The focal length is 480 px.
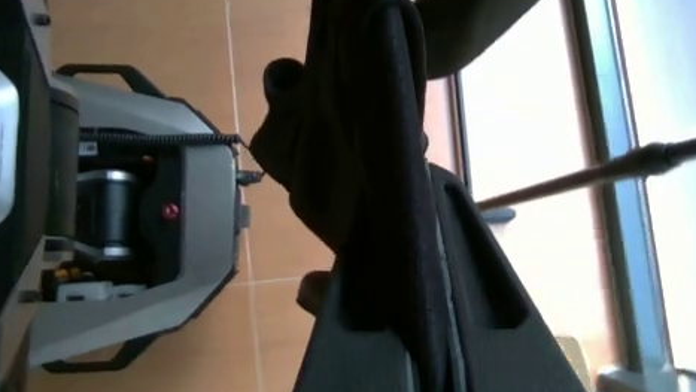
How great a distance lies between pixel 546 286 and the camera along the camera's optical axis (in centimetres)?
124.2

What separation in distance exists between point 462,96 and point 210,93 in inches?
25.74

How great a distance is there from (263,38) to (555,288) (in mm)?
1012

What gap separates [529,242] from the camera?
4.101 feet

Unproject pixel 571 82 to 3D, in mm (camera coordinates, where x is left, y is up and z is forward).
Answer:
(-619, 312, 1289)

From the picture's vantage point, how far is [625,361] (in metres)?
1.24

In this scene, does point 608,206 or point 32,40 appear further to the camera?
point 608,206

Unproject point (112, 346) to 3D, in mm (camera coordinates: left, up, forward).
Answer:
(450, -290, 936)

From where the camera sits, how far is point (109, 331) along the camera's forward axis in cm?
88.7

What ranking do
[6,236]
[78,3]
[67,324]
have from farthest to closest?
[78,3] > [67,324] > [6,236]

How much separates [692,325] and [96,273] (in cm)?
140.7

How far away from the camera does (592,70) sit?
49.80 inches

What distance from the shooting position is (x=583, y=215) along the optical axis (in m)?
1.26

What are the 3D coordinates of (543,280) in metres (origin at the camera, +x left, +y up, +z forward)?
(-0.521, -0.226, 1.243)

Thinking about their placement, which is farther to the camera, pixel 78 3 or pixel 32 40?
pixel 78 3

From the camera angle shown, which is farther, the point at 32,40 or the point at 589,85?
the point at 589,85

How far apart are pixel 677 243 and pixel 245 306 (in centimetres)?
113.3

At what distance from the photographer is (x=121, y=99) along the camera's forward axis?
93.5 centimetres

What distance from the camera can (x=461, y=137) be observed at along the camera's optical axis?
1.25 m

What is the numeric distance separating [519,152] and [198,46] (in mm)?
879

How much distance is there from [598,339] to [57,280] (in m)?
1.28

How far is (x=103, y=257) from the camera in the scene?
3.066 ft

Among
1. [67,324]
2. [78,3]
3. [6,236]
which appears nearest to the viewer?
[6,236]
